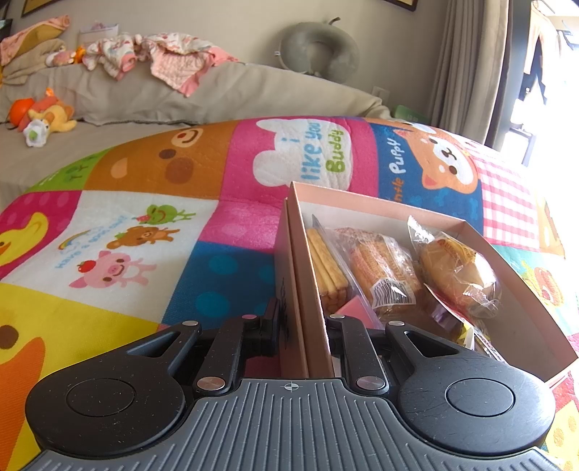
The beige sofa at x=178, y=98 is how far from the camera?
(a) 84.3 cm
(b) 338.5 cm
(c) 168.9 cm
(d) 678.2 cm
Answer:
(a) 84.3 cm
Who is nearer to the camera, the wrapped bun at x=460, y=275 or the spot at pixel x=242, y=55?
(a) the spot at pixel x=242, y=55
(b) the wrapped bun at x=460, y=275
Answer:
(b) the wrapped bun at x=460, y=275
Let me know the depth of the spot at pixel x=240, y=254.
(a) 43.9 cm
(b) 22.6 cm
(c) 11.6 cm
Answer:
(b) 22.6 cm
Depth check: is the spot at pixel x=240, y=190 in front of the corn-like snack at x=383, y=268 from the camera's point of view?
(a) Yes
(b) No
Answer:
(b) No
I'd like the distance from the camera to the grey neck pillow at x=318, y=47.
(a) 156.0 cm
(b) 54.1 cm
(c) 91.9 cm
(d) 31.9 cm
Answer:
(c) 91.9 cm
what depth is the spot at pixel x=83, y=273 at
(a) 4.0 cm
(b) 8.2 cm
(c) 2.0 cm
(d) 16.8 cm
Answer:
(d) 16.8 cm
